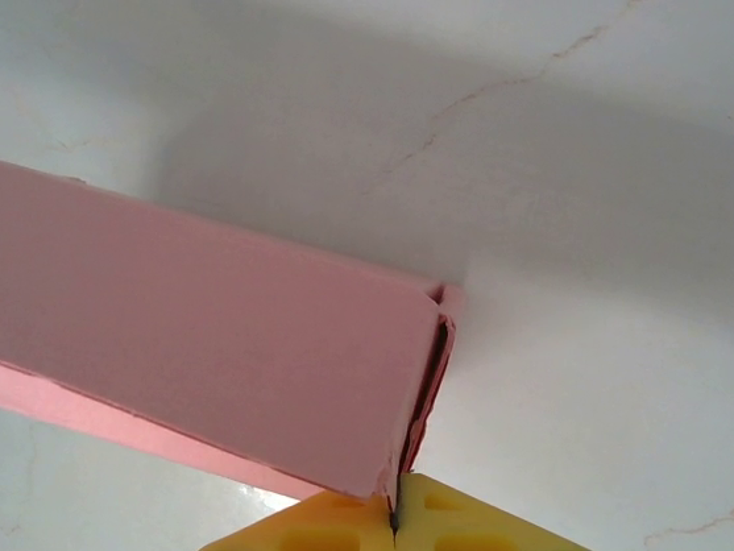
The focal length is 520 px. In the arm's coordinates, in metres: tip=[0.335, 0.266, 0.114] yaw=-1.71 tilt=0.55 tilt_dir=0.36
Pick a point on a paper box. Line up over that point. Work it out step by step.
Paper box: at (253, 359)
Going straight down, the gripper lands at: (474, 411)
Gap right in the image ≈ -0.030 m
Gap up in the image ≈ 0.025 m
Image right, in the arm's axes = (cos(yaw), sin(yaw)) = (cos(-1.71), sin(-1.71)) = (-0.139, -0.990)
Image up, in the arm's axes = (-sin(yaw), cos(yaw)) = (0.990, -0.139)
Move = gap right · image right + gap up · image up = -0.030 · (-0.139, -0.990) + 0.025 · (0.990, -0.139) = (0.029, 0.026) m
New position = tip + move = (0.335, 0.266) + (0.029, 0.026) = (0.364, 0.292) m
Length of the move = √(0.029² + 0.026²) = 0.039 m
Lined up before moving (within 0.02 m)? 0.039 ≥ 0.02, so no
